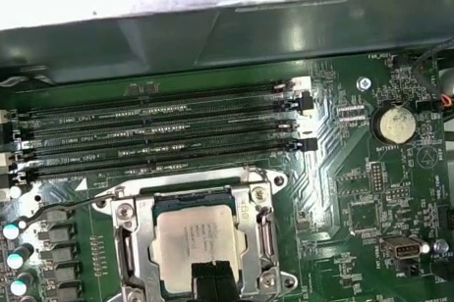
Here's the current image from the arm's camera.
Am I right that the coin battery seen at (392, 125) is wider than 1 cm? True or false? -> true
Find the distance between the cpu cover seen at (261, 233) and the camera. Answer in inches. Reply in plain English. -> The camera sees the cpu cover seen at (261, 233) at a depth of 8.0 in.
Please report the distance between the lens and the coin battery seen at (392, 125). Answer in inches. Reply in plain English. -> Relative to the camera, the coin battery seen at (392, 125) sits at a depth of 8.1 in.
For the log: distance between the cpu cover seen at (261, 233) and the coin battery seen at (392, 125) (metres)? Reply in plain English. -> The actual distance between the cpu cover seen at (261, 233) and the coin battery seen at (392, 125) is close to 0.090 m.
